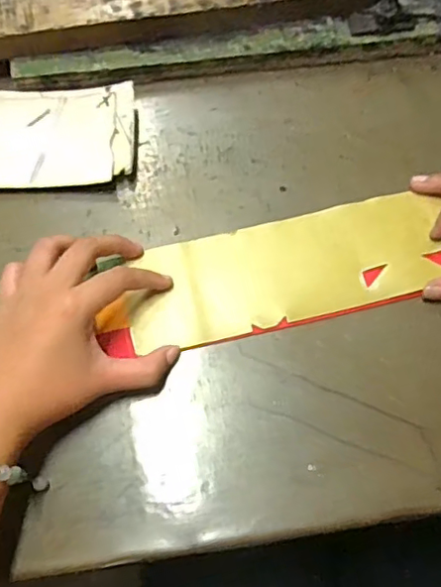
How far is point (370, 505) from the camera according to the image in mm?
352

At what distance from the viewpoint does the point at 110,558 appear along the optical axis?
348 millimetres

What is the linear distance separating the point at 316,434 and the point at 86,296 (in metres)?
0.167

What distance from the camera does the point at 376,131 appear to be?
45.6cm

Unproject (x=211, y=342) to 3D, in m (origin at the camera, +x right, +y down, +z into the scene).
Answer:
(-0.006, 0.034, 0.392)

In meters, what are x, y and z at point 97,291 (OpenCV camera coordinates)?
(-0.072, -0.001, 0.348)

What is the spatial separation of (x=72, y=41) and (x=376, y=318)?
0.297 metres

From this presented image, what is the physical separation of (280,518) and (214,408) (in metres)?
0.081

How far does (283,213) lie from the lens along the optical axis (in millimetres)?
430

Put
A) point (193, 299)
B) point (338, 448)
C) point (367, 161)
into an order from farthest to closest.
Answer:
point (367, 161) > point (193, 299) > point (338, 448)

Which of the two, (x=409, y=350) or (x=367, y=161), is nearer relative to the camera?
(x=409, y=350)

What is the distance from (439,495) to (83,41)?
400 mm

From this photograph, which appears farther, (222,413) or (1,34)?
(1,34)

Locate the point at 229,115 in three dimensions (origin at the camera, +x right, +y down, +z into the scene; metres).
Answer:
(0.007, -0.134, 0.458)

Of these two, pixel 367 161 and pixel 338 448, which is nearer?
pixel 338 448

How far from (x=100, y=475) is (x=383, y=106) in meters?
0.344

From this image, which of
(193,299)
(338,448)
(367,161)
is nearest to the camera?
(338,448)

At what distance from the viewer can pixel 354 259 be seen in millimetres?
409

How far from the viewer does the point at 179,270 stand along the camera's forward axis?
408mm

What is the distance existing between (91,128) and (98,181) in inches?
1.72

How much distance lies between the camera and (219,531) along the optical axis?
1.163 feet

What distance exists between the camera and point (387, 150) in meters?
0.451

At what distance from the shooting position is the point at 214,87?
465 mm
